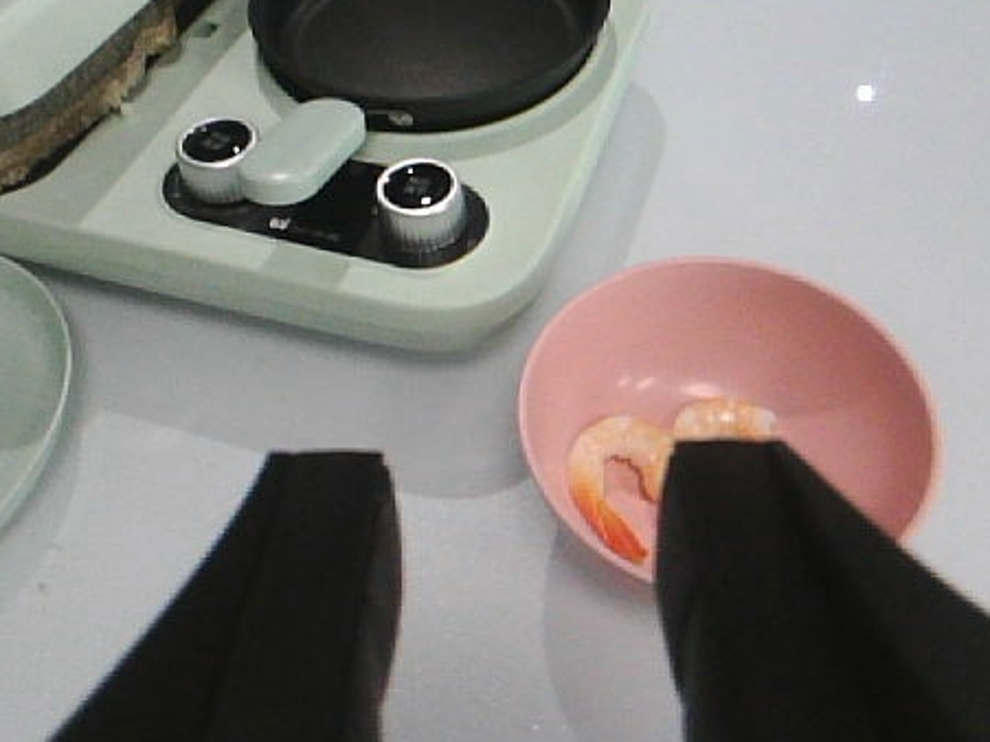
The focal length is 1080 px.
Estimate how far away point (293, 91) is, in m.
0.463
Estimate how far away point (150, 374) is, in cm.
43.7
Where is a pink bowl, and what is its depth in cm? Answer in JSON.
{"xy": [672, 332], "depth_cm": 39.9}
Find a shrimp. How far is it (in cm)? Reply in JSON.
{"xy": [716, 418], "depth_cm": 39.6}
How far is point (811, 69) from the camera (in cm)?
56.8
